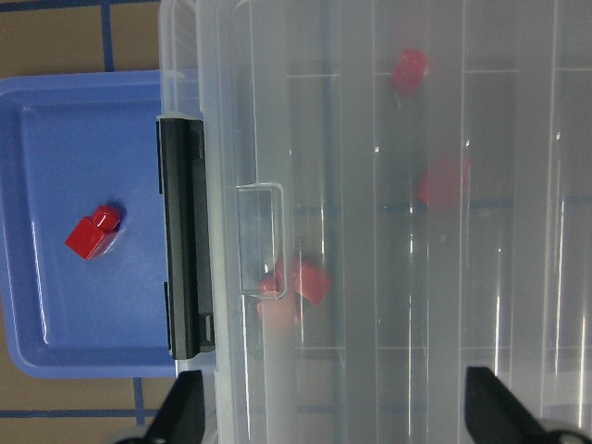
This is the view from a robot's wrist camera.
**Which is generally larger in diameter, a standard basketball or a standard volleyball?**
A standard basketball is larger in diameter than a standard volleyball.

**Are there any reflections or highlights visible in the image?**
Yes, bright highlights appear along the ridges of the clear plastic.

**depth of the red block at (x=92, y=232)
Answer in cm.**
approximately 45.9 cm

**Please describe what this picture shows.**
The picture shows a translucent ribbed plastic container or lid with a black latch, with several red objects visible through it, beside a blue tray holding more red pieces on a brown surface marked with dark blue lines.

**depth of the spot at pixel (x=101, y=345)
Answer in cm.**
approximately 50.6 cm

**Is the camera more than 30 cm away from the spot at pixel (x=159, y=220)? (yes/no)**
yes

**What depth does the camera see the spot at pixel (x=114, y=248) at, in cm?**
approximately 49.1 cm

